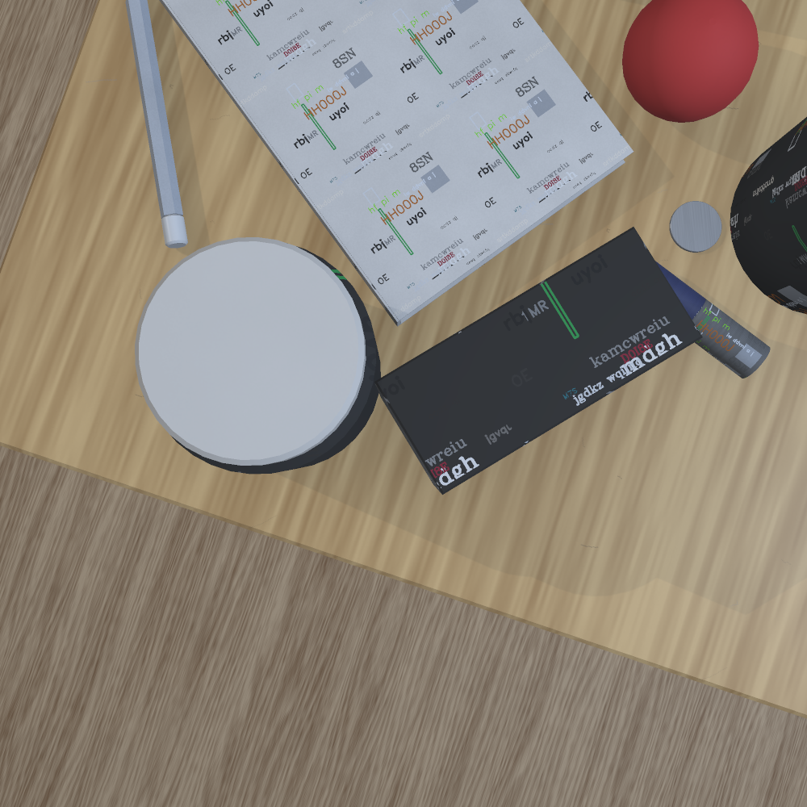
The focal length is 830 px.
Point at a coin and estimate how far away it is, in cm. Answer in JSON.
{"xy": [695, 227], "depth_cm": 39.1}
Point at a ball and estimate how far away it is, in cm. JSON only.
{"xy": [689, 56], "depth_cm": 34.3}
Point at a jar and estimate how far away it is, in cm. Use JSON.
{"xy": [257, 357], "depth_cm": 29.1}
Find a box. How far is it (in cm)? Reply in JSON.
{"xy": [537, 361], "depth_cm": 29.7}
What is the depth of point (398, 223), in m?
0.377
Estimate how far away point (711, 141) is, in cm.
39.5
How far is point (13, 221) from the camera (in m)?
1.038
